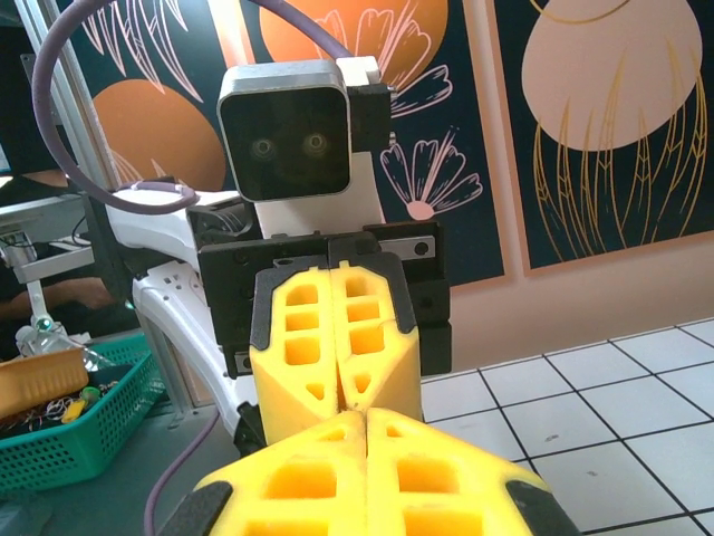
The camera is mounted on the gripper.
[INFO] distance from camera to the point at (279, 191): 6.6 in
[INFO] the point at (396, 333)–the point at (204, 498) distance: 3.0 in
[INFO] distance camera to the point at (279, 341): 5.1 in
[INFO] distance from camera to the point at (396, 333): 5.1 in
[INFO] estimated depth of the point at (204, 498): 2.4 in
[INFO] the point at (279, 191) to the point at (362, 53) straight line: 21.5 in
